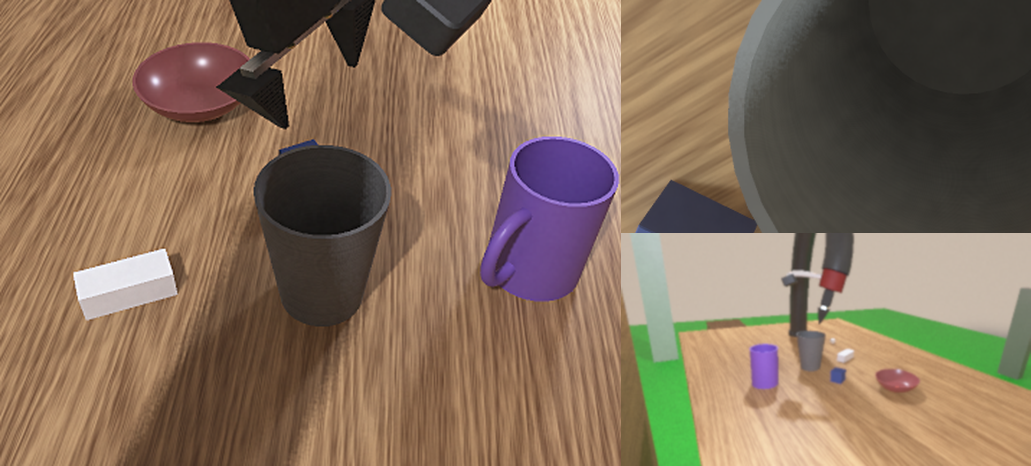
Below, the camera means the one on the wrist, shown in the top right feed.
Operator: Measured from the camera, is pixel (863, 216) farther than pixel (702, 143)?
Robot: No
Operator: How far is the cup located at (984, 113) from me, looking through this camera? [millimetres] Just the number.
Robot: 243
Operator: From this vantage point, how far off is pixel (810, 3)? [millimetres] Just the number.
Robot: 178
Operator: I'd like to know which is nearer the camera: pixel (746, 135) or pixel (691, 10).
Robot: pixel (746, 135)
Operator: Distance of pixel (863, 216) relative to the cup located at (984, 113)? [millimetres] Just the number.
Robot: 69
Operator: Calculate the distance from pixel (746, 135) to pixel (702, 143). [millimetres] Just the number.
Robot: 124
